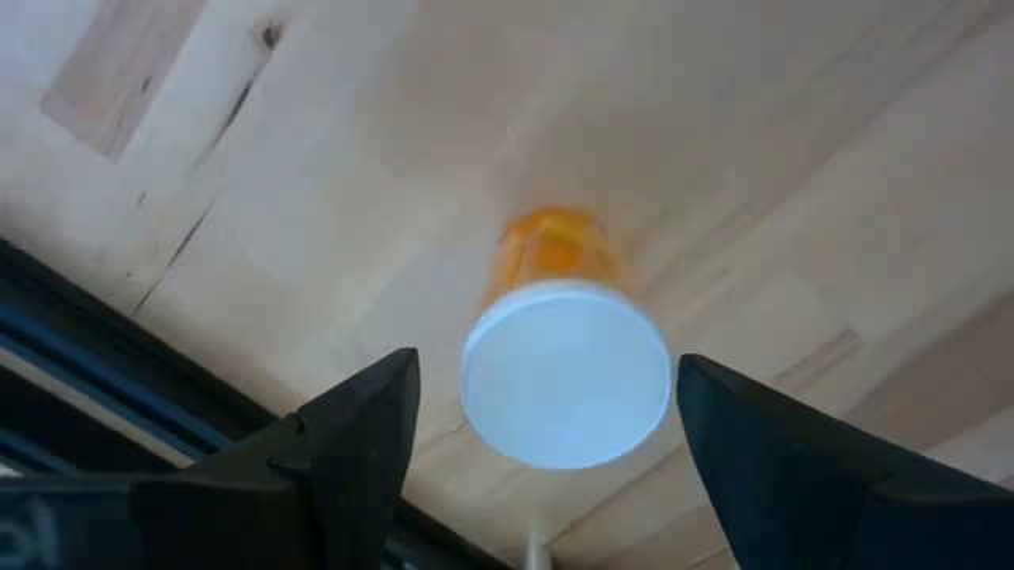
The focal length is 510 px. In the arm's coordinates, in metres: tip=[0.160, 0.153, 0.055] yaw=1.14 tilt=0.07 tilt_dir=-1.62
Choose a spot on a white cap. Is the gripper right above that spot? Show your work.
White cap: pixel (564, 372)
Where the gripper would land: (558, 378)
Error right in the picture ~ 0.001 m
Error up in the picture ~ 0.004 m
Picture right, in the arm's axes = (cos(yaw), sin(yaw)) = (cos(1.14), sin(1.14)) = (0.418, 0.909)
Picture up, in the arm's axes = (-sin(yaw), cos(yaw)) = (-0.909, 0.418)
Move = error right * picture right + error up * picture up = 0.001 * (0.418, 0.909) + 0.004 * (-0.909, 0.418) = (-0.003, 0.003) m
Goal = tip + move = (0.160, 0.153) + (-0.003, 0.003) = (0.157, 0.156) m
Distance to move = sqrt((-0.003)**2 + 0.003**2) = 0.004 m
Lined up (within 0.02 m)? 0.004 < 0.02, so yes
